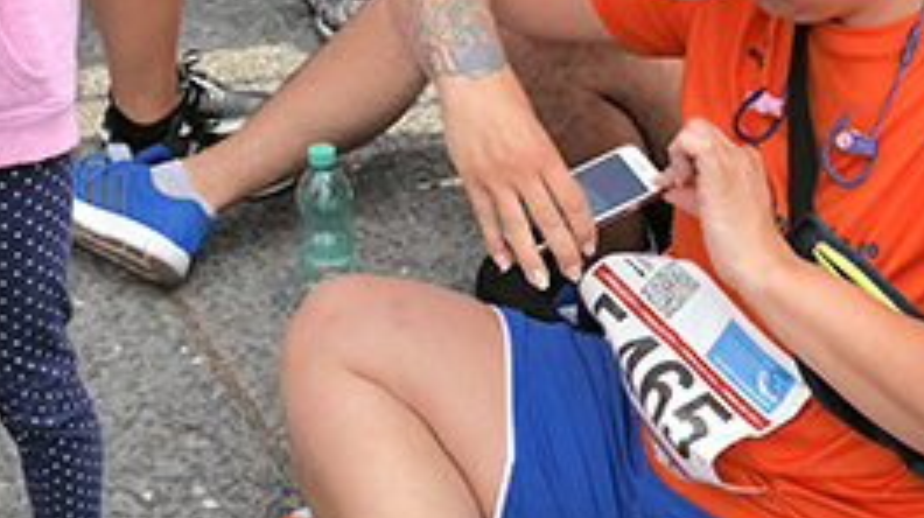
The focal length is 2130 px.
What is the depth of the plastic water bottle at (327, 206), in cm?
377.1
